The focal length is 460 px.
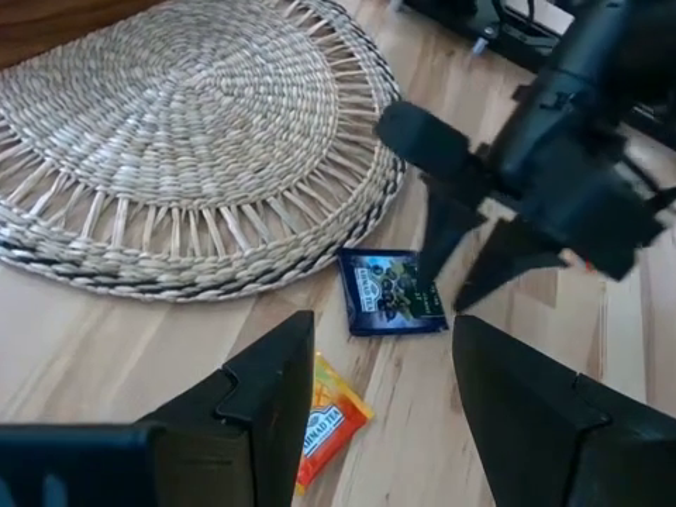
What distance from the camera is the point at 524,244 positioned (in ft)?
0.944

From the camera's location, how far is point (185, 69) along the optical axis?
0.364 m

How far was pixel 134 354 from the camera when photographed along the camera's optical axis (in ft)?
0.848

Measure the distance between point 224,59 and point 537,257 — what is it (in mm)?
291

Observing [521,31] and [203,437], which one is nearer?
[203,437]

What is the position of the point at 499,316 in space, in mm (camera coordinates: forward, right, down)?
(346, 124, 48)

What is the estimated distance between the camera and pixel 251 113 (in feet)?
1.191

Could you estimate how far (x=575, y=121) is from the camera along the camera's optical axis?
0.243 metres

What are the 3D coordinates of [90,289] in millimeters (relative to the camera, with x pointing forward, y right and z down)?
(266, -142, 21)

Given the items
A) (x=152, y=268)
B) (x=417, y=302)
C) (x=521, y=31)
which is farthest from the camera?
(x=521, y=31)

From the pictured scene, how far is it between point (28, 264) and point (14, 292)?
17 millimetres

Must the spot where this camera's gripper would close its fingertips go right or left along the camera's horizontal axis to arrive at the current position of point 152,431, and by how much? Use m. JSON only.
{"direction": "left", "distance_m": 0.028}

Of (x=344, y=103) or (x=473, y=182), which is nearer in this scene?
(x=473, y=182)

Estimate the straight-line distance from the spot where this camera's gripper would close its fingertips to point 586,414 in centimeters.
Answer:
5.3

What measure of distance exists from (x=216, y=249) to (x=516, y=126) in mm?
200

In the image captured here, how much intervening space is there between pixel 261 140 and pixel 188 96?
64 millimetres

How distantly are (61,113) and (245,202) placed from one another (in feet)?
0.445

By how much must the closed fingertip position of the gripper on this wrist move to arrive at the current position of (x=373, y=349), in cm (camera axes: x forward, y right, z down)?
(19.4, 1.1, 4.4)

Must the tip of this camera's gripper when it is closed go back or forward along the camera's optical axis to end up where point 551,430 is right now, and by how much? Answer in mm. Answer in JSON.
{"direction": "back", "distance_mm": 44}

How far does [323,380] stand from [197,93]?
23.7 centimetres

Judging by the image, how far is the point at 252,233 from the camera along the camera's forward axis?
12.38 inches

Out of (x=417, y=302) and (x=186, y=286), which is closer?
(x=186, y=286)

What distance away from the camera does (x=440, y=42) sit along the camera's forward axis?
0.498 meters

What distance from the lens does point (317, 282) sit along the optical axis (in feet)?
1.030

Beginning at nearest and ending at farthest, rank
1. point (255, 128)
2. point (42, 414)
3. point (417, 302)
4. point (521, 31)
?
point (42, 414)
point (417, 302)
point (255, 128)
point (521, 31)

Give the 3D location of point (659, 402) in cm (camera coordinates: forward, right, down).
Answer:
(35.2, 25.8, 11.9)

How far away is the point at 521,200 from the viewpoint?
0.257 meters
